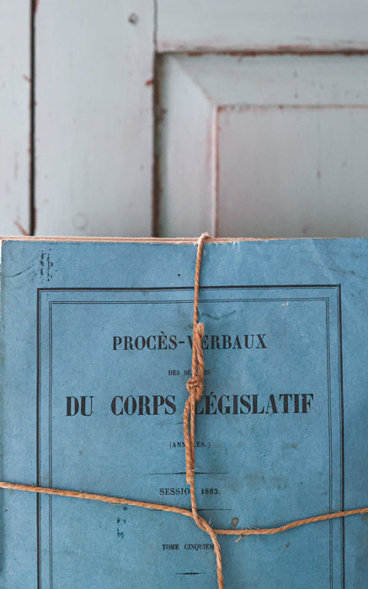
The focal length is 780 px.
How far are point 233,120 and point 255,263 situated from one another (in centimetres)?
18

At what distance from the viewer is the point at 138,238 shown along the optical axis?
575 millimetres

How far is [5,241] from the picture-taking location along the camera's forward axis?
543 millimetres

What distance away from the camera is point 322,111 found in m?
0.67

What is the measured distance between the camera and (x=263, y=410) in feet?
1.74

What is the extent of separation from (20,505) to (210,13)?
0.42m

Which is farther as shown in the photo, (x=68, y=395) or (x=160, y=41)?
(x=160, y=41)

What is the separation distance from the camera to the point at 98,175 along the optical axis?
2.18 feet

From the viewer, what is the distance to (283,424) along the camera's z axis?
530mm

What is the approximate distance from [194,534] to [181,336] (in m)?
0.14

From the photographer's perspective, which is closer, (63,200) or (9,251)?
(9,251)

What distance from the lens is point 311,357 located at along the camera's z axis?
0.54 m

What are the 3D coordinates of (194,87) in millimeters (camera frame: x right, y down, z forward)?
(9, -173, 672)

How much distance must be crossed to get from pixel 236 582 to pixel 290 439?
0.34 ft

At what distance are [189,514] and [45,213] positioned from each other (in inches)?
11.4

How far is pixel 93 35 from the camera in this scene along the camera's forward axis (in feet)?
2.20

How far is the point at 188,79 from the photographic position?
26.5 inches

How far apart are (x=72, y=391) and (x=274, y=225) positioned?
0.23 m

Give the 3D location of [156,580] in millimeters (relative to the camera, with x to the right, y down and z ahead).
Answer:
(-19, 195, 515)

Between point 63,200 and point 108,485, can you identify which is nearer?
point 108,485

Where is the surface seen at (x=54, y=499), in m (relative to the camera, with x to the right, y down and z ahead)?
(-0.09, 0.14, 0.52)
